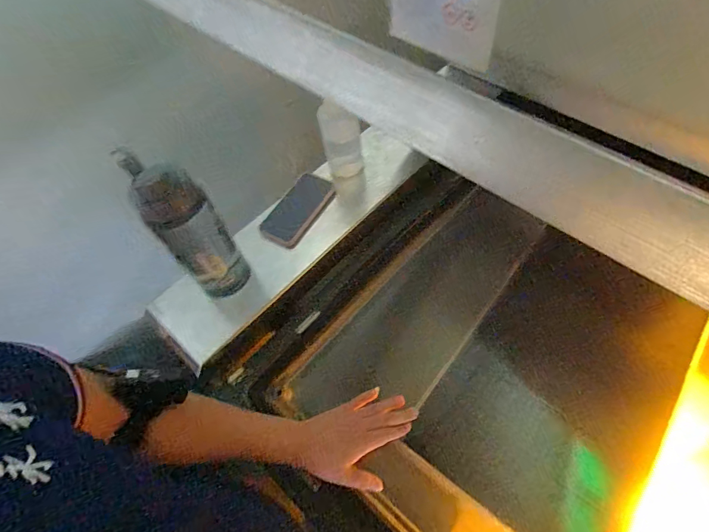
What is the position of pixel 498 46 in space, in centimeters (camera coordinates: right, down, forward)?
(20.8, -31.6, 57.8)

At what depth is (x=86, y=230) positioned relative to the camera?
95.6cm

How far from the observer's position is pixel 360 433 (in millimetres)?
573

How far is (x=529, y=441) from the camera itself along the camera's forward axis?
57.0cm

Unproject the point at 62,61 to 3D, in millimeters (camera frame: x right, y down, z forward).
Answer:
(-424, -299, 624)

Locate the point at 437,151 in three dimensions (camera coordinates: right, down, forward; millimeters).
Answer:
(33, -45, 159)

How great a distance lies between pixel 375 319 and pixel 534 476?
1.112 ft

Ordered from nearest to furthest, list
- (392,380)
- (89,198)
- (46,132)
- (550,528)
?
(550,528) < (392,380) < (46,132) < (89,198)

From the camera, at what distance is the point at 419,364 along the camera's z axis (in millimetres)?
676

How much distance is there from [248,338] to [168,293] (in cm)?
15.9

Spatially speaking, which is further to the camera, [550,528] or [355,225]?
[355,225]

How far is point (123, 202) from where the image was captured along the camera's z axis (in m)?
0.93

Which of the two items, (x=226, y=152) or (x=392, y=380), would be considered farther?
(x=226, y=152)

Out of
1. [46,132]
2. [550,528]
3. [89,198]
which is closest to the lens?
[550,528]

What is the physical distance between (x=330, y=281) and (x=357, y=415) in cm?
24.4

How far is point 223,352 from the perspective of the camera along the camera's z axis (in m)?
0.68

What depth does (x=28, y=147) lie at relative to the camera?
2.631 ft

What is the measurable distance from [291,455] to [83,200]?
72.6 centimetres

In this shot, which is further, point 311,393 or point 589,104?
point 311,393

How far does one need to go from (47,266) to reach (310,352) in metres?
0.70

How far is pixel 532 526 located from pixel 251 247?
60.6 cm

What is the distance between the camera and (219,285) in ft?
2.32

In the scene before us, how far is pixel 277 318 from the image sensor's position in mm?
711
